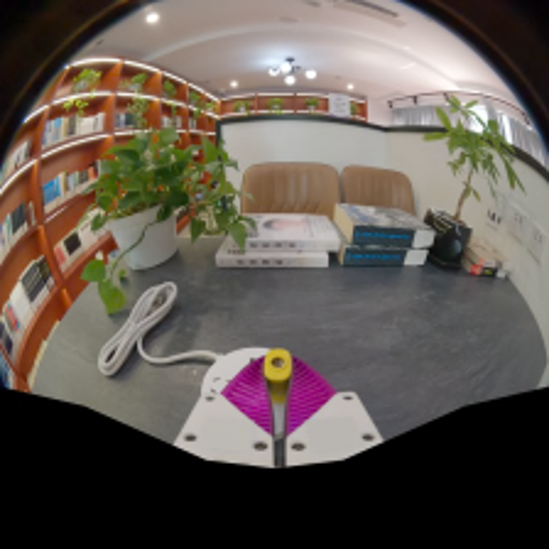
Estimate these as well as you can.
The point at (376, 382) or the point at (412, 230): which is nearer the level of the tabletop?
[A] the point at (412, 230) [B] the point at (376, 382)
[B]
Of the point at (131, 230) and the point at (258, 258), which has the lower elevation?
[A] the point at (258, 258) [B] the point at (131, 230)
[A]
